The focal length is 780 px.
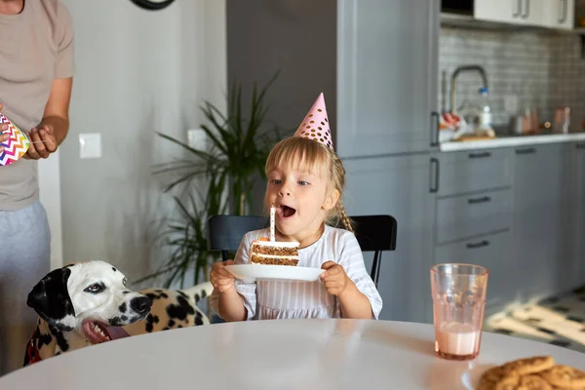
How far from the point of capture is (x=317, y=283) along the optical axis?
1.72 metres

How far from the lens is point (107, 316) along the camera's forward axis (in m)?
1.87

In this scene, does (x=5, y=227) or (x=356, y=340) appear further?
(x=5, y=227)

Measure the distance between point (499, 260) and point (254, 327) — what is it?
309cm

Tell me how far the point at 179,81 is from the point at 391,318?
4.84ft

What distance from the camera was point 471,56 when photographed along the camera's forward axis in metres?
4.84

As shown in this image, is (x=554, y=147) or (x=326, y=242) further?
(x=554, y=147)

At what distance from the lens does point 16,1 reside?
6.75 feet

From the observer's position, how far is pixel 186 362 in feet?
3.89

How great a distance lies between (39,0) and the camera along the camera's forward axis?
2102mm

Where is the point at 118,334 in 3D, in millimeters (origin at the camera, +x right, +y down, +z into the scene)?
(-426, 342, 1897)

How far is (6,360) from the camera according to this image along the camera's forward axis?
2.21m

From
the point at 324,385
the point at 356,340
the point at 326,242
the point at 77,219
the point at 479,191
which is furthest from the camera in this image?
the point at 479,191

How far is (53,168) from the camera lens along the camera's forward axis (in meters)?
2.91

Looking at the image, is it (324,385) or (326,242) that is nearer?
(324,385)

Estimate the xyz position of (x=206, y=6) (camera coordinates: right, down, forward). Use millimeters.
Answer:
(-395, -863, 3551)

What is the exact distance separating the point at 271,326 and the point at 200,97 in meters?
2.33

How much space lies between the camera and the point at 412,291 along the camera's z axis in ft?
12.3

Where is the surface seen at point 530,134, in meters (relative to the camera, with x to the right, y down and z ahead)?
(1.51, -0.39, 4.92)

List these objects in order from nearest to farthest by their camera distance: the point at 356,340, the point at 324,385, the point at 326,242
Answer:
the point at 324,385
the point at 356,340
the point at 326,242

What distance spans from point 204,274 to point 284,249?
1921mm

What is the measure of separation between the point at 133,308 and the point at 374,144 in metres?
1.83

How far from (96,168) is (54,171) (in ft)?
1.04
